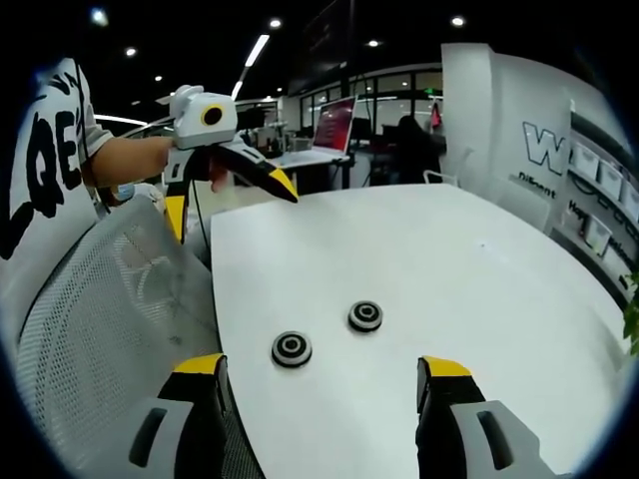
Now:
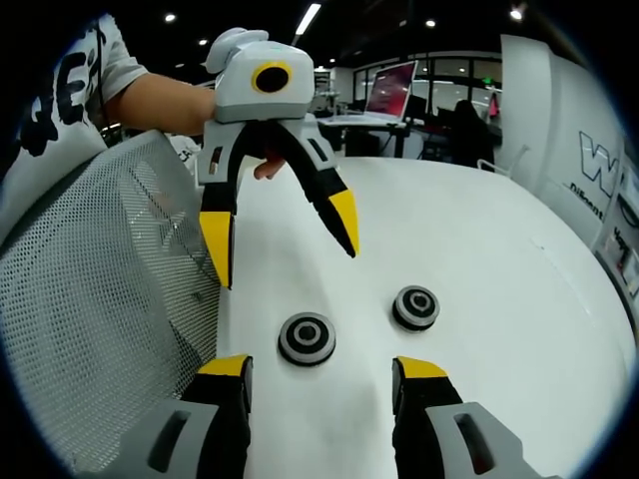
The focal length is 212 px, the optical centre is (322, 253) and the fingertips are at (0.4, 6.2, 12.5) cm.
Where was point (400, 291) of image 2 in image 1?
[352, 307]
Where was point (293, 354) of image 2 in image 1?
[283, 360]
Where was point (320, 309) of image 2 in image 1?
[297, 327]
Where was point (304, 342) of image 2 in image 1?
[290, 350]
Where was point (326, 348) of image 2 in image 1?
[306, 352]
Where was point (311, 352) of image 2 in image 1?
[296, 356]
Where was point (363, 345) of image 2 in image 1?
[331, 348]
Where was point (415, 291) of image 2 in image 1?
[363, 305]
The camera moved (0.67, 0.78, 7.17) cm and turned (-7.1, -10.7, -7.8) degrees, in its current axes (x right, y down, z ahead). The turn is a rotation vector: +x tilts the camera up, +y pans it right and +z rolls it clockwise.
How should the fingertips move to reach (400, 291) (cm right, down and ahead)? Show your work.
Same point in image 1: (352, 307)
Lens distortion: too large to triangulate
Estimated depth ≈ 17.5 cm
Right of the camera ≈ 6.9 cm
Down from the camera ≈ 3.3 cm
From the fingertips = (right, down, depth) - fingertips = (6.9, 3.3, 17.5) - (0.4, 6.2, 12.5) = (6.5, -2.9, 5.0) cm
Between the fingers? no
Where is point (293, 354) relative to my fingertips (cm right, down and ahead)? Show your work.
Same point in image 1: (283, 360)
Lens distortion: too large to triangulate
Estimated depth ≈ 13.3 cm
Right of the camera ≈ -2.0 cm
Down from the camera ≈ 6.9 cm
From the fingertips = (right, down, depth) - fingertips = (-2.0, 6.9, 13.3) - (0.4, 6.2, 12.5) = (-2.4, 0.7, 0.8) cm
Between the fingers? maybe
